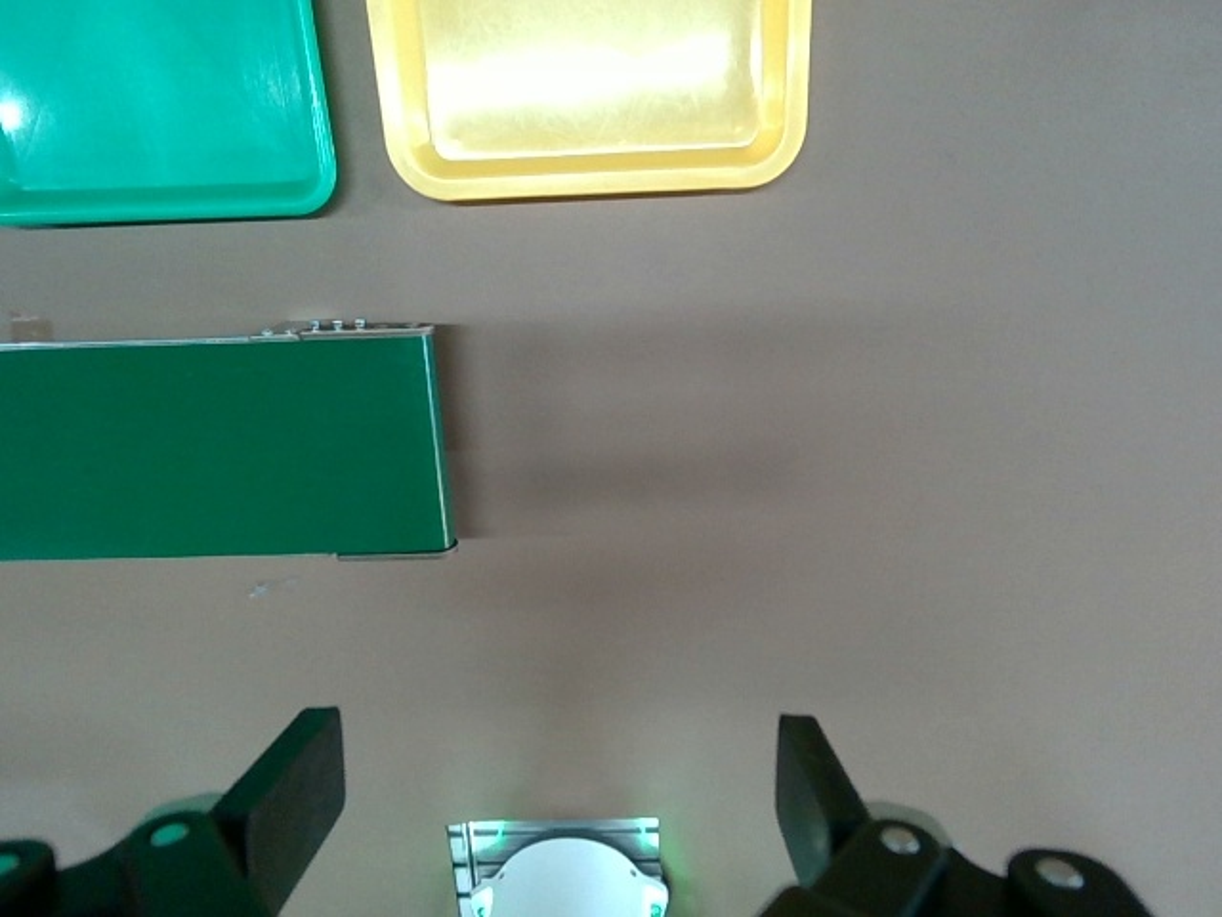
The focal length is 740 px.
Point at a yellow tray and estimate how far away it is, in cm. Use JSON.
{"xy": [510, 96], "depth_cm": 47.7}
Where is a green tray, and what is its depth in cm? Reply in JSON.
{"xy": [149, 109], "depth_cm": 48.0}
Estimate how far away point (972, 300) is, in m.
0.523
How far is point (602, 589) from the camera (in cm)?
60.3
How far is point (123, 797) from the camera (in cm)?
68.1
